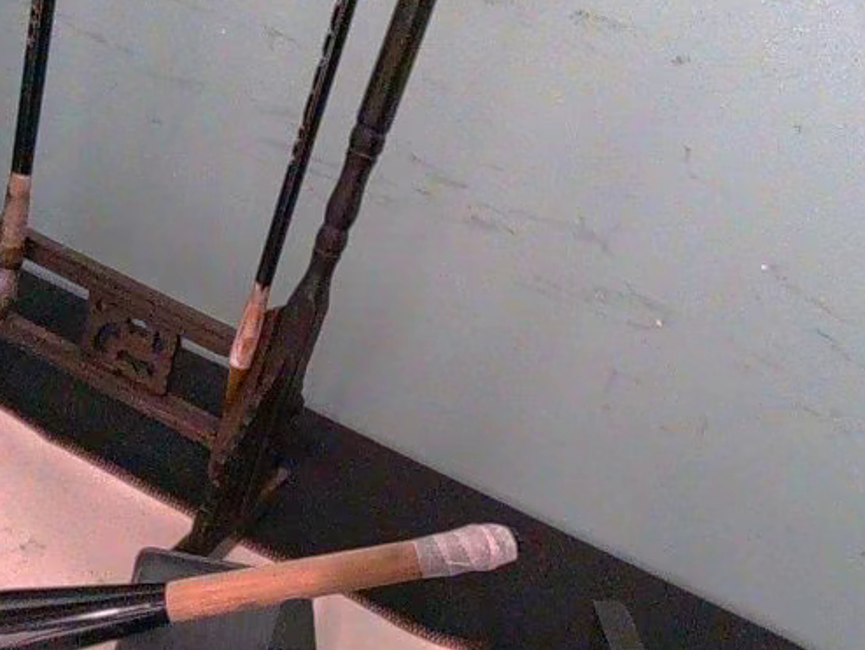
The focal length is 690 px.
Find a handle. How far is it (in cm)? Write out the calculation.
Position in the image: (482, 547)
Edges: (164, 600), (515, 542)
Apparent size = √((515 - 164)² + (600 - 542)²) = 356 px
True size ≈ 11.5 cm
Distance = focal length × true size / apparent size = 690 × 11.5 / 356 = 22.3 cm
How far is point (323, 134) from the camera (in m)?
0.431
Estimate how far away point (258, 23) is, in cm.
41.8
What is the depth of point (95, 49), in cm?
45.4
